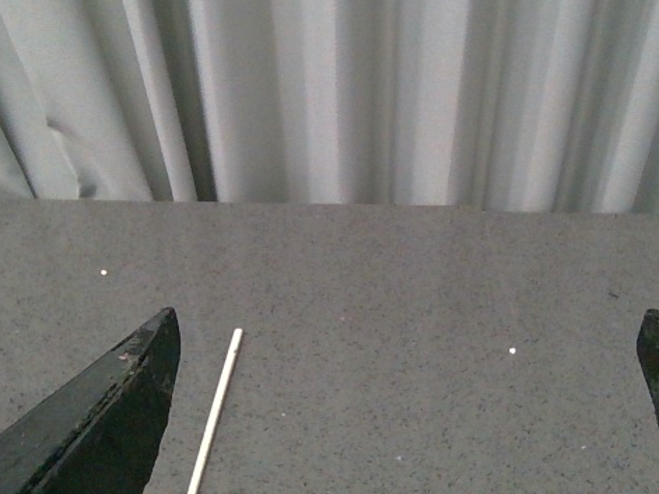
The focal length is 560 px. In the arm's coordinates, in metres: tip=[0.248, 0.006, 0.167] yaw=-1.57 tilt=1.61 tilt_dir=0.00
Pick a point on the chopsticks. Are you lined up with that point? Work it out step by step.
Chopsticks: pixel (213, 423)
Where the gripper would land if it went straight down: below the picture
Gap right in the picture ≈ -0.119 m
Gap up in the picture ≈ 0.210 m
Picture right, in the arm's axes = (cos(yaw), sin(yaw)) = (cos(-1.57), sin(-1.57)) = (0.001, -1.000)
Picture up, in the arm's axes = (-sin(yaw), cos(yaw)) = (1.000, 0.001)
Move = gap right × picture right + gap up × picture up = -0.119 × (0.001, -1.000) + 0.210 × (1.000, 0.001) = (0.210, 0.119) m
Target = tip + move = (0.248, 0.006) + (0.210, 0.119) = (0.458, 0.125) m
Distance to move = √(0.210² + 0.119²) = 0.241 m
Lined up (within 0.02 m)? 0.241 ≥ 0.02, so no
